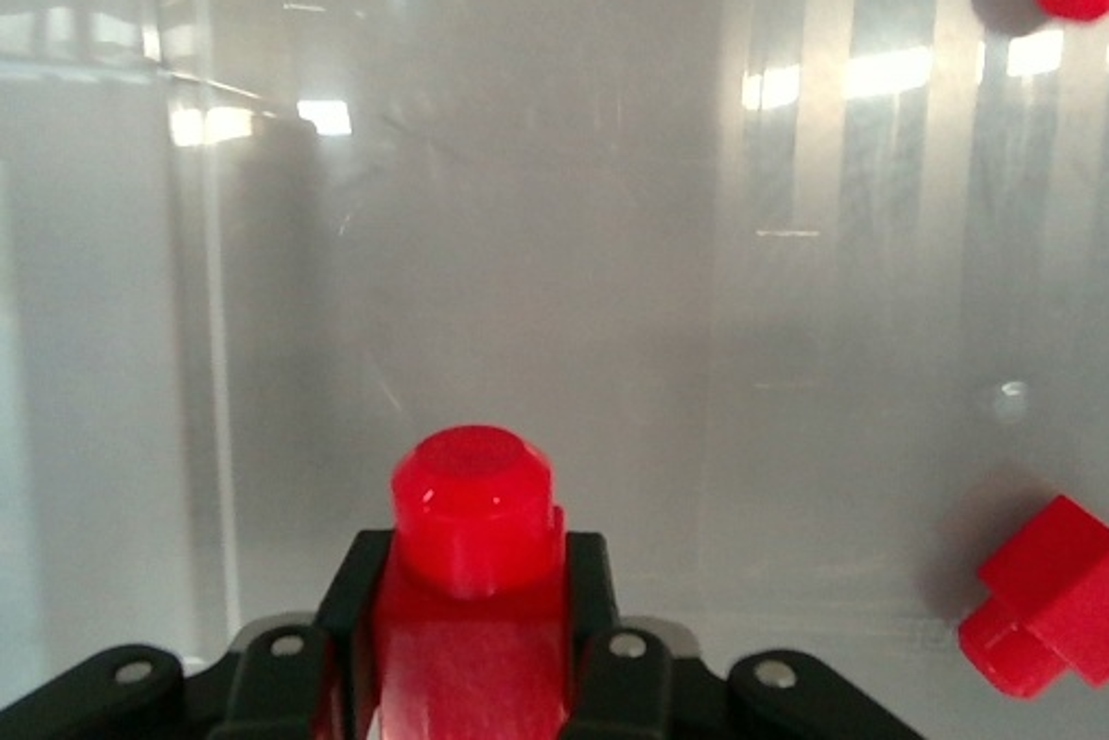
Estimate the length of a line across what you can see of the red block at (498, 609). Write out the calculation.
Physical size ≈ 2.9 cm
Endpoints: (376, 615), (566, 606)
Size in pixels = √((566 - 376)² + (615 - 606)²) = 190 px
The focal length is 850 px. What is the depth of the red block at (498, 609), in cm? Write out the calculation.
Distance from the camera = focal length · physical size / size in pixels = 850 · 2.9 / 190 = 13.0 cm
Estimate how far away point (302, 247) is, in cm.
25.4
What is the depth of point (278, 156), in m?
0.25
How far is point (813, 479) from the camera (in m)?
0.26
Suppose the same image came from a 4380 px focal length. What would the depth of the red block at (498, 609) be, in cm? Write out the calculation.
Distance from the camera = focal length · physical size / size in pixels = 4380 · 2.9 / 190 = 66.9 cm
